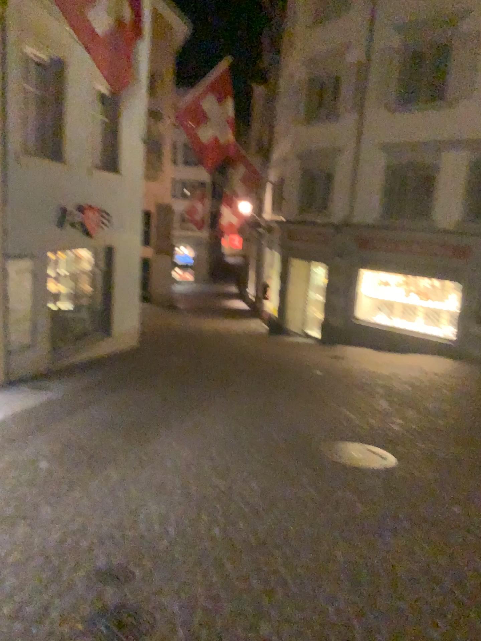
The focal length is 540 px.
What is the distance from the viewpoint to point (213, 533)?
3.41m

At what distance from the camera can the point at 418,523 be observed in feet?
12.4

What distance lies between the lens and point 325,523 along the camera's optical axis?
3670 millimetres

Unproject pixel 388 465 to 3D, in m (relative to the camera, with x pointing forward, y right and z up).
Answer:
(4.86, 1.35, -1.38)

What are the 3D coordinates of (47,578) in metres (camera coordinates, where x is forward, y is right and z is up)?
(2.78, -0.99, -1.37)

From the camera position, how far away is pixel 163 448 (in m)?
4.94

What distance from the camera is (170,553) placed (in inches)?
123

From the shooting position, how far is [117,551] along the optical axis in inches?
123

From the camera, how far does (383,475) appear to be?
15.2 ft

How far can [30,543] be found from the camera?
3131 mm

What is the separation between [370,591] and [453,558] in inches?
29.6

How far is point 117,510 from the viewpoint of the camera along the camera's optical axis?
3.66 metres

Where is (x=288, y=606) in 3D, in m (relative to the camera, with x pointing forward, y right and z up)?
(2.66, 0.24, -1.45)

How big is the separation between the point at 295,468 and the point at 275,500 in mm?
701
